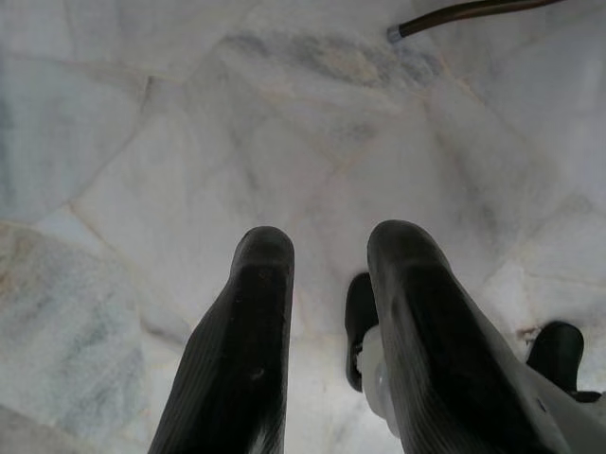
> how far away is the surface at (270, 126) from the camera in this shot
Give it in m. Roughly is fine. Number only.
0.67
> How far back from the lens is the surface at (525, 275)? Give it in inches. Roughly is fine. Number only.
25
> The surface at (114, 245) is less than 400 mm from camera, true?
Nope
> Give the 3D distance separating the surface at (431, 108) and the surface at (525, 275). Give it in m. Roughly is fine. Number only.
0.32
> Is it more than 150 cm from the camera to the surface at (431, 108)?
Nope
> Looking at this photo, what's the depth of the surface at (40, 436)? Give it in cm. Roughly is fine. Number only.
68
